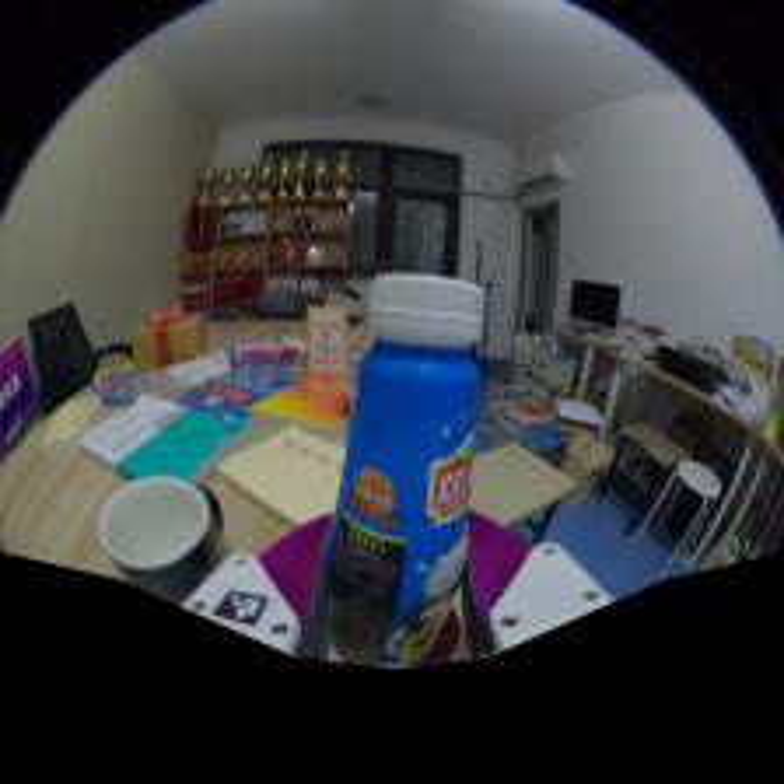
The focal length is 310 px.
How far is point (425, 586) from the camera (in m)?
0.09
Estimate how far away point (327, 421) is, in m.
0.43
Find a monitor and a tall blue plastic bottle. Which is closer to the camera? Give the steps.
Monitor: pixel (603, 323), depth ≈ 190.0 cm
Tall blue plastic bottle: pixel (414, 456), depth ≈ 8.3 cm
Depths: 8.3 < 190.0
Closer: tall blue plastic bottle
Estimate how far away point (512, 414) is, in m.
1.57
